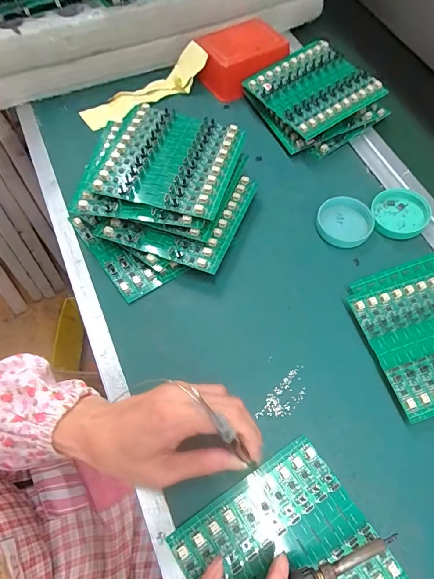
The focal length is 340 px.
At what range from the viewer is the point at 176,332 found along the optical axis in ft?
1.11

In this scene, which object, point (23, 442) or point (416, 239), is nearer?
point (23, 442)

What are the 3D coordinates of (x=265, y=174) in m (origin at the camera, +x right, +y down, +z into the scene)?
(0.066, -0.142, 0.459)

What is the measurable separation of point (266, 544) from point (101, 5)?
2.120ft

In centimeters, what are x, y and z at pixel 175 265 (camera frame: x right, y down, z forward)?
(-4.1, -2.1, 38.2)

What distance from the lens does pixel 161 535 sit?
24.7 cm

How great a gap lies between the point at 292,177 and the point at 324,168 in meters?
0.05

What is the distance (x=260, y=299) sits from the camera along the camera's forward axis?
36.1cm

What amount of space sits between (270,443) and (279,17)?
0.64 m

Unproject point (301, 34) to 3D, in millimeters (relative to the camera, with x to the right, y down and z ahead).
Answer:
(150, -420, 633)

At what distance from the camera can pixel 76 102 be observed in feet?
1.77

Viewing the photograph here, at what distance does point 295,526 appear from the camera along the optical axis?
242mm

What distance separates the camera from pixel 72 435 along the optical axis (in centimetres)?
24.9

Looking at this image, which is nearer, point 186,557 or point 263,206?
point 186,557

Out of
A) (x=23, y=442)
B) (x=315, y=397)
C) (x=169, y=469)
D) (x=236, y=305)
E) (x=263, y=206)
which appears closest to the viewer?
(x=169, y=469)

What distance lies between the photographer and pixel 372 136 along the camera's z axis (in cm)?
46.3

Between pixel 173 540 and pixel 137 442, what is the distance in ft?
0.33

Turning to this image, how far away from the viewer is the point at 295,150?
465mm

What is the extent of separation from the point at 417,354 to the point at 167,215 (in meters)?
0.28

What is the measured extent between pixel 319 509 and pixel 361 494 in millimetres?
39

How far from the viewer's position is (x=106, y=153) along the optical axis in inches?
15.88

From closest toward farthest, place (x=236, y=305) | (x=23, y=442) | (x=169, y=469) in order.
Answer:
1. (x=169, y=469)
2. (x=23, y=442)
3. (x=236, y=305)
